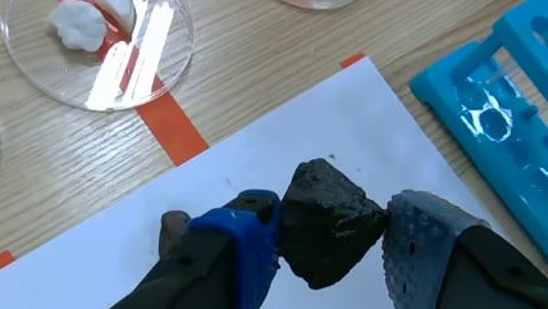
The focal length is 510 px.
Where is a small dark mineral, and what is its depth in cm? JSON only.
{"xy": [330, 223], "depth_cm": 12.9}
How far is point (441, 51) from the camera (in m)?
0.32
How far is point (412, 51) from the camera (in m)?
0.31
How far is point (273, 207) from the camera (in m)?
0.13
